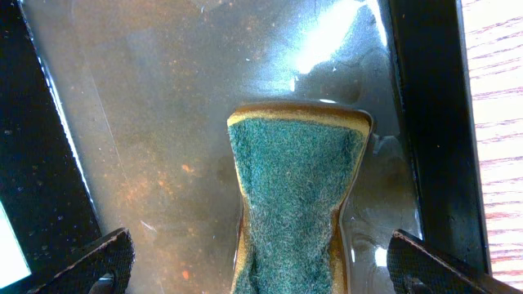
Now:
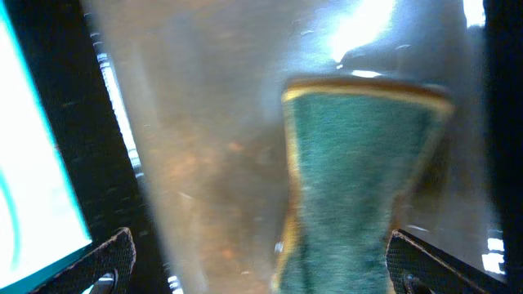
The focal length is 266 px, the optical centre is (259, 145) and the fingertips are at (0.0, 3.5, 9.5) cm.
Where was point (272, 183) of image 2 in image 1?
[223, 202]
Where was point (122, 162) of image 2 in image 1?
[74, 187]
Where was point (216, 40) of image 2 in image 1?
[164, 65]
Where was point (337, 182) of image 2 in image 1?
[277, 201]
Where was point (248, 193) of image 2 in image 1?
[202, 213]
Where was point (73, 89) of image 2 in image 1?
[19, 114]
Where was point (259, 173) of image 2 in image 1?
[211, 193]
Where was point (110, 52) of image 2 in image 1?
[58, 77]
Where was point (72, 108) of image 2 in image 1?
[18, 133]
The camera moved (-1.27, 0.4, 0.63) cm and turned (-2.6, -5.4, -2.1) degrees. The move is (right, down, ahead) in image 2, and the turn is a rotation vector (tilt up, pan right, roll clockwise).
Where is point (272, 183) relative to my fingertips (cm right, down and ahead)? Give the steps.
Same point in image 1: (223, 202)
Lens distortion: small
Corrected for the turn = (223, 202) rotated by (2.6, 5.4, 2.1) degrees = (247, 188)
Parallax in x = 247 - 272 = -25 px
Pixels from centre = 247 - 259 = -12 px
Depth = (focal length * move right - pixels from centre * move ahead) / parallax = (266 * (-1.27) - (-12) * 0.63) / (-25) = (-337.82 - (-7.56)) / (-25) = -330.26 / (-25) = 13.2 cm
Right of the camera = (x - centre x) * depth / focal length = (272 - 259) * 13.2 / 266 = 0.6 cm
Down from the camera = (y - centre y) * depth / focal length = (183 - 145) * 13.2 / 266 = 1.9 cm
From the fingertips = (right, down, depth) - fingertips = (0.6, 1.9, 13.2) - (0.0, 3.5, 9.5) = (0.6, -1.6, 3.7) cm
If I closed now, would that point be between the fingertips? no
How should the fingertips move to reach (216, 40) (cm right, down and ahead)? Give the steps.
Same point in image 1: (164, 65)
Lens distortion: small
Corrected for the turn = (164, 65) rotated by (2.6, 5.4, 2.1) degrees = (193, 51)
Parallax in x = 193 - 216 = -23 px
Pixels from centre = 193 - 259 = -66 px
Depth = (focal length * move right - pixels from centre * move ahead) / parallax = (266 * (-1.27) - (-66) * 0.63) / (-23) = (-337.82 - (-41.58)) / (-23) = -296.24 / (-23) = 12.9 cm
Right of the camera = (x - centre x) * depth / focal length = (216 - 259) * 12.9 / 266 = -2.1 cm
Down from the camera = (y - centre y) * depth / focal length = (40 - 145) * 12.9 / 266 = -5.1 cm
From the fingertips = (right, down, depth) - fingertips = (-2.1, -5.1, 12.9) - (0.0, 3.5, 9.5) = (-2.1, -8.6, 3.4) cm
If I closed now, would that point be between the fingertips? no
